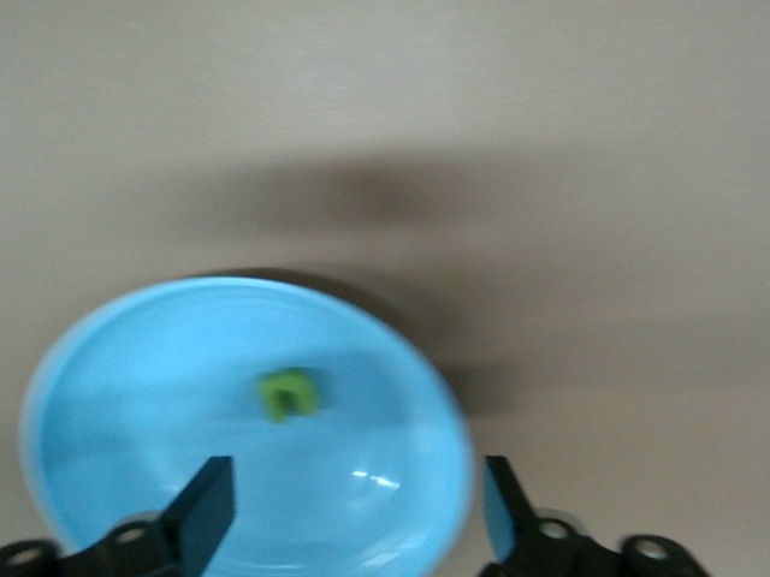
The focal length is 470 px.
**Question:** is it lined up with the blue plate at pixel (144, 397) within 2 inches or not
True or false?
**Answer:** false

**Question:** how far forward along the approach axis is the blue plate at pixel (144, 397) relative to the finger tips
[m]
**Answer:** 0.054 metres

